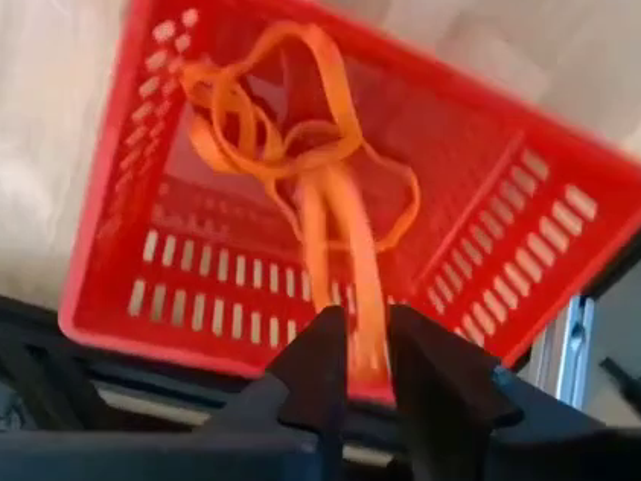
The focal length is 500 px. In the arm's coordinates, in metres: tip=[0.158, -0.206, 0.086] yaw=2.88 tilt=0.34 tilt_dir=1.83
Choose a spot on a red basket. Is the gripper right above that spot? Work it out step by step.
Red basket: pixel (186, 294)
Where the gripper would land: (305, 157)
Offset right in the image ~ -0.048 m
Offset up in the image ~ -0.038 m
Image right, in the arm's axes = (cos(yaw), sin(yaw)) = (cos(2.88), sin(2.88)) = (-0.966, 0.259)
Image up, in the arm's axes = (-sin(yaw), cos(yaw)) = (-0.259, -0.966)
Move = offset right * image right + offset up * image up = -0.048 * (-0.966, 0.259) + (-0.038) * (-0.259, -0.966) = (0.056, 0.024) m
Goal = tip + move = (0.158, -0.206) + (0.056, 0.024) = (0.214, -0.182) m
Distance to move = sqrt(0.056**2 + 0.024**2) = 0.061 m
Lined up (within 0.02 m)? 0.061 >= 0.02, so no
